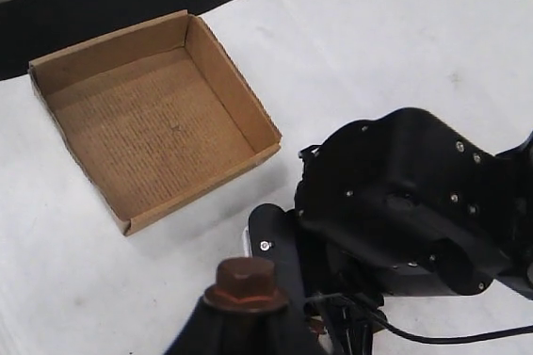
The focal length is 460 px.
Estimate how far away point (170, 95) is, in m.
0.44
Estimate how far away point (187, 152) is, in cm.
42.1
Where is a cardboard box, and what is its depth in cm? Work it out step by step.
Location: (154, 116)
Edges: (113, 32), (204, 194)
Size in pixels = √((204 - 113)² + (194 - 32)²) = 186 px
Physical size ≈ 15.9 cm
Depth = focal length · physical size / size in pixels = 460 · 15.9 / 186 = 39.3 cm
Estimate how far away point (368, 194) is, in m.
0.20
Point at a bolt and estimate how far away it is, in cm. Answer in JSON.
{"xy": [245, 280], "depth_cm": 10.4}
